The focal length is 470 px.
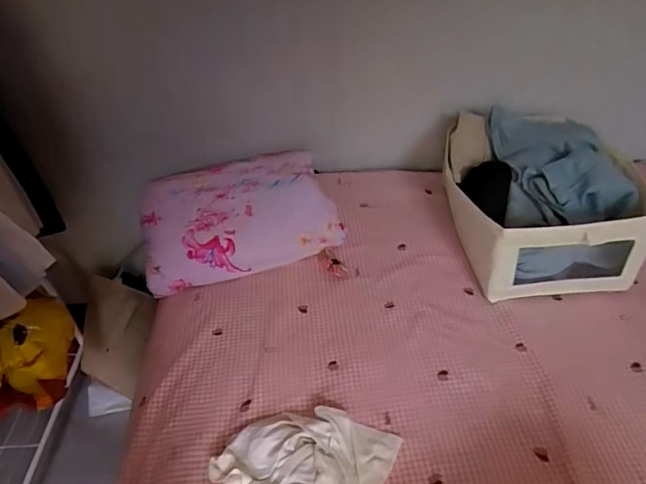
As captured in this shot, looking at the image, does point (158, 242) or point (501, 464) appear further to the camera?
point (158, 242)

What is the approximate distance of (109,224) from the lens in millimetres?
1348

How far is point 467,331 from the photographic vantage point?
32.49 inches

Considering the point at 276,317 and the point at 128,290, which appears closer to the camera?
the point at 276,317

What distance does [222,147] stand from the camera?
1.040 metres

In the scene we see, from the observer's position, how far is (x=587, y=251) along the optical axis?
0.817 metres

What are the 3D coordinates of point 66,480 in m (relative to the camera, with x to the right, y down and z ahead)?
(-0.674, 0.626, 1.198)

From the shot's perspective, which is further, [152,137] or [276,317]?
[152,137]

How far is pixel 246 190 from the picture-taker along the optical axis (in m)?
0.972

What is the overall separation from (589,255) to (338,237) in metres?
0.453

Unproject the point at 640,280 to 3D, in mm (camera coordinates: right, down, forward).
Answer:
(595, 72, 894)

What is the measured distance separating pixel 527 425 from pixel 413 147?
65.4 centimetres

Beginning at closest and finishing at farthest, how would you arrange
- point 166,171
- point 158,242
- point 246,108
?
point 246,108 → point 158,242 → point 166,171

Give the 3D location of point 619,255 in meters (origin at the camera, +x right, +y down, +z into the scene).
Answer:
(0.508, 0.022, 0.816)

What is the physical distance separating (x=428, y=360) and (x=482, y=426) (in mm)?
128

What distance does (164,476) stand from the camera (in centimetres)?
64.9

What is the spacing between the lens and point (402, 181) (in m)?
1.123

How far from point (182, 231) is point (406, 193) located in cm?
51.2

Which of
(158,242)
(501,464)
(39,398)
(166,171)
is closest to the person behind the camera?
(501,464)

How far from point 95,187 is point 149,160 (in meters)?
0.234

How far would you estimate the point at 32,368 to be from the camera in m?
1.072

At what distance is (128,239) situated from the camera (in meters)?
1.361

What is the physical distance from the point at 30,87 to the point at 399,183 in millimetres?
898
